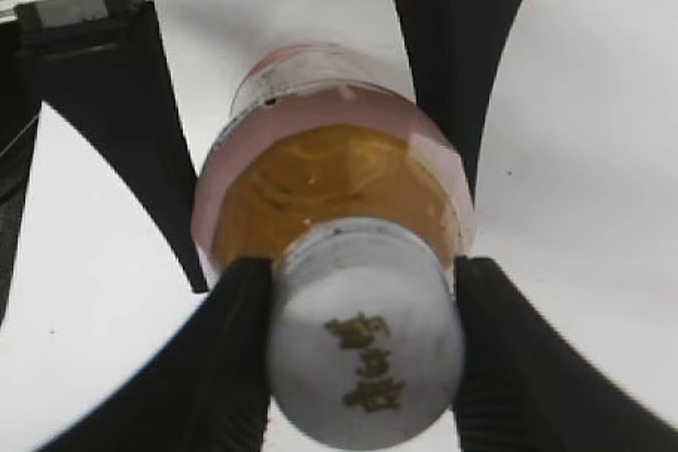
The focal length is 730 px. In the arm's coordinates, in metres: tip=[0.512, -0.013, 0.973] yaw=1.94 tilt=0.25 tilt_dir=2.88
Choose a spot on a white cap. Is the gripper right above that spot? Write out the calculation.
White cap: pixel (365, 347)
Going straight down, the gripper lands at: (365, 314)
Error right in the image ~ -0.003 m
Error up in the image ~ 0.006 m (measured in the arm's xy plane; from this camera angle, the point appears below the landing spot)
Image right, in the arm's axes = (cos(yaw), sin(yaw)) = (cos(1.94), sin(1.94)) = (-0.361, 0.933)
Image up, in the arm's axes = (-sin(yaw), cos(yaw)) = (-0.933, -0.361)
Move = error right * image right + error up * image up = -0.003 * (-0.361, 0.933) + 0.006 * (-0.933, -0.361) = (-0.005, -0.005) m
New position = tip + move = (0.512, -0.013) + (-0.005, -0.005) = (0.507, -0.018) m
Length of the move = sqrt((-0.005)**2 + (-0.005)**2) = 0.007 m
Lined up (within 0.02 m)? 0.007 < 0.02, so yes
